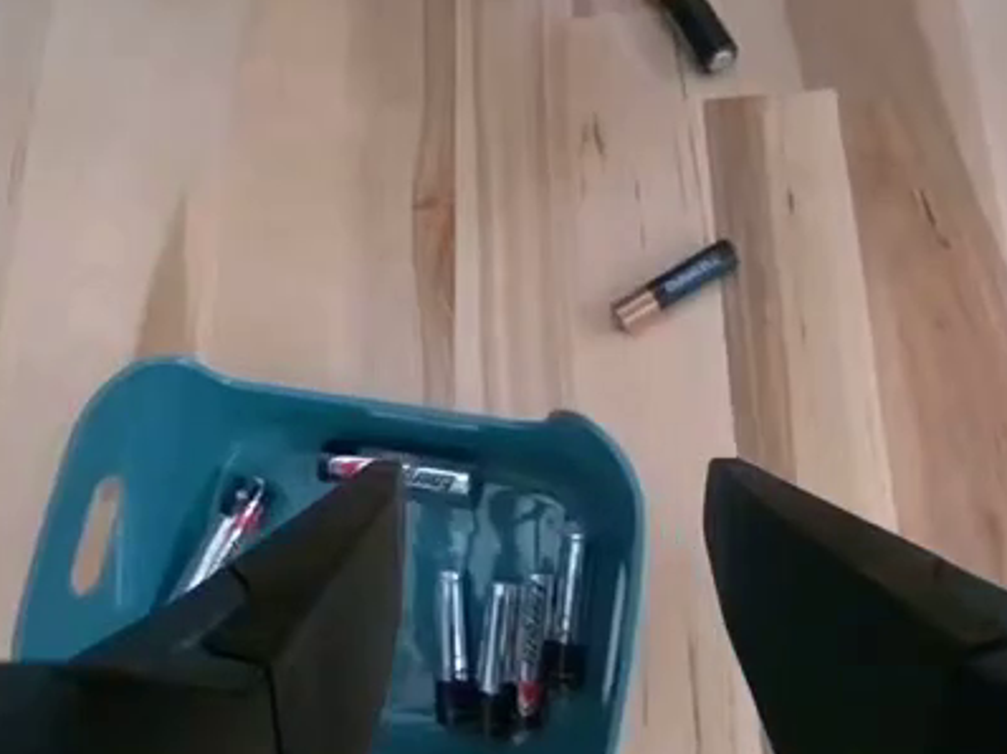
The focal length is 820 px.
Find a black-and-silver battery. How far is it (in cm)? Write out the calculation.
Position in the image: (499, 692)
Edge pixels: (495, 737), (501, 583)
Apparent size = sqrt((501 - 495)^2 + (737 - 583)^2) = 154 px
True size ≈ 4.3 cm
Depth = focal length * true size / apparent size = 820 * 4.3 / 154 = 22.9 cm
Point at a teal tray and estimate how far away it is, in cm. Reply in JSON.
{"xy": [183, 428], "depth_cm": 24.9}
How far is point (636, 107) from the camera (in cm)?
29.0
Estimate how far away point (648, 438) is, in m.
0.26
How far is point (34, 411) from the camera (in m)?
0.30
